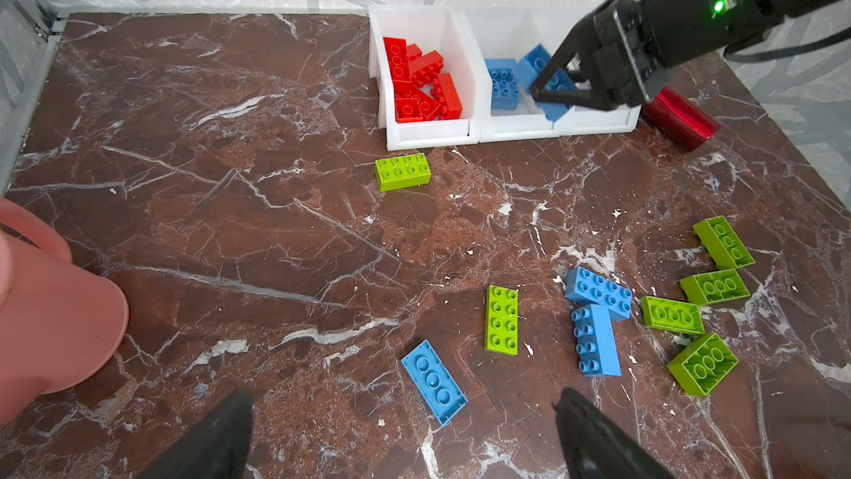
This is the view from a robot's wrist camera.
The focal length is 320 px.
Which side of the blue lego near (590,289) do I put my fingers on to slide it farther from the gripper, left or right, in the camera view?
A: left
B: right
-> A
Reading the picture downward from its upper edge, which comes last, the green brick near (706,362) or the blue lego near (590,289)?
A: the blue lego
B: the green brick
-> B
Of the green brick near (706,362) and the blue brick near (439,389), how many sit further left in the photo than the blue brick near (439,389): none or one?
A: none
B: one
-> A
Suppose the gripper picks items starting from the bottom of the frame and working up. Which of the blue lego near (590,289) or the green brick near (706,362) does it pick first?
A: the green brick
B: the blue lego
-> A
